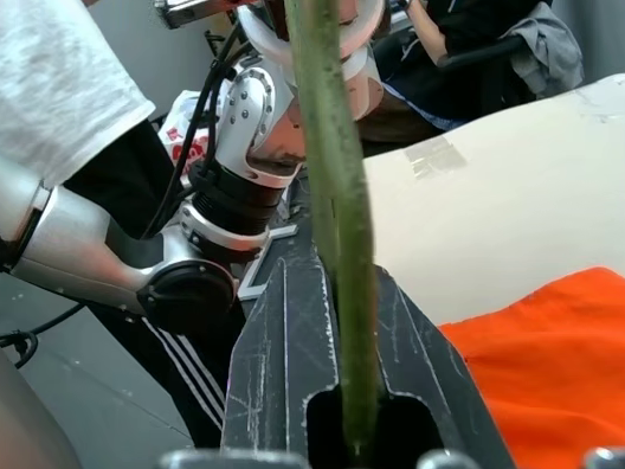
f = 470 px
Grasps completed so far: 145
Q1. Find the depth of point (x=556, y=328). I need it in cm.
A1. about 32.3 centimetres

Q2. Distance, point (x=242, y=84) to the white shirt @ (x=26, y=82)? I need it in cm.
A2. about 59.5 centimetres

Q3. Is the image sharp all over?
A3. No, it's somewhat soft and grainy.

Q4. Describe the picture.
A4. A dark gripper holds a long green stalk-like object beside a pale tabletop with bright orange cloth, with a silver robot arm and people in the background.

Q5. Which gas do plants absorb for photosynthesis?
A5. Carbon dioxide

Q6. Which sits further from the lens, the white shirt @ (x=26, y=82) or point (x=443, y=340)?
A6. the white shirt @ (x=26, y=82)

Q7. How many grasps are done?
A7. 145 grasps

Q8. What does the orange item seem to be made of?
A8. It seems to be made of fabric.

Q9. Estimate the depth separation of point (x=31, y=137) relative to point (x=508, y=393). I need it in cm.
A9. about 40.5 centimetres

